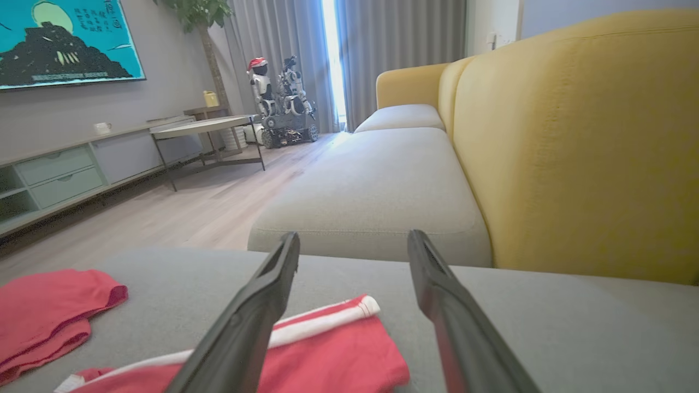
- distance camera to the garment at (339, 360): 229 millimetres
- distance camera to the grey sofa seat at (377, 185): 706 millimetres
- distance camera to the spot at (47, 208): 1572 millimetres
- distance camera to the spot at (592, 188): 383 millimetres
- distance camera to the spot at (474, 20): 2422 millimetres
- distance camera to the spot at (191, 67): 2955 millimetres
